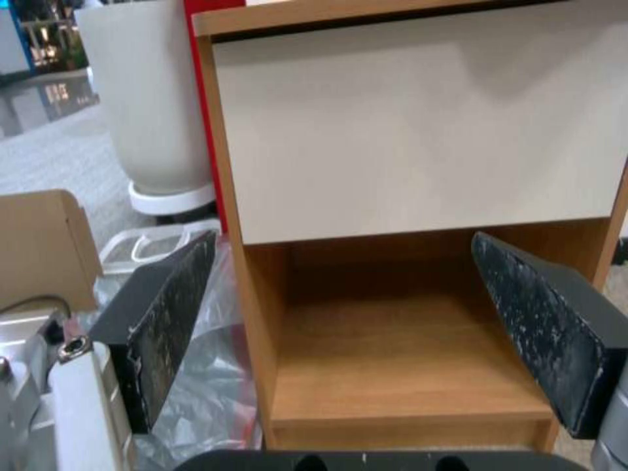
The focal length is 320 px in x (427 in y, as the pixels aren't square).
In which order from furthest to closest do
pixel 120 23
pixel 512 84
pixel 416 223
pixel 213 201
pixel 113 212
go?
pixel 113 212 > pixel 213 201 > pixel 120 23 > pixel 416 223 > pixel 512 84

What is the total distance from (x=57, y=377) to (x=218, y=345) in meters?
0.356

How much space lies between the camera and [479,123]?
27.9 centimetres

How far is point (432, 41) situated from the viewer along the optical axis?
25.5 cm

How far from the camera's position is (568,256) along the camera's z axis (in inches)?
14.29

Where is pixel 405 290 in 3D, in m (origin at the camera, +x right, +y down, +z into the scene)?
(0.171, 0.077, 0.586)

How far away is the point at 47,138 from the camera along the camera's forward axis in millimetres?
2010

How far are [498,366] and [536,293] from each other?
431 millimetres

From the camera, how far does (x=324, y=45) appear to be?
259 mm

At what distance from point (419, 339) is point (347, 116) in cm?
32.9

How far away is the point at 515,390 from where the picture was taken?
0.423m

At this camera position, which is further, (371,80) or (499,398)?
(499,398)

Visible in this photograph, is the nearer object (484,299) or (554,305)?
(554,305)

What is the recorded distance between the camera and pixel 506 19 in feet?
0.809

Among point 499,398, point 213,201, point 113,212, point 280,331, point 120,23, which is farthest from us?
point 113,212

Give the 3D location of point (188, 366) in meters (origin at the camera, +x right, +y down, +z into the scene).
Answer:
(-0.157, 0.123, 0.396)

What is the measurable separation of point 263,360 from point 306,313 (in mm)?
169

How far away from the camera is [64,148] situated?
1797 mm

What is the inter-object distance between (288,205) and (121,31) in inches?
27.81

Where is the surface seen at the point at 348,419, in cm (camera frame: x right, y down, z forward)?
(4.6, 18.2, 41.6)

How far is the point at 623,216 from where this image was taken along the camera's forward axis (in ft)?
0.974

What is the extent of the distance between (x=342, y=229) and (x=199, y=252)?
22.1cm

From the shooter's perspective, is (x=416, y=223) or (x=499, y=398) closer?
(x=416, y=223)
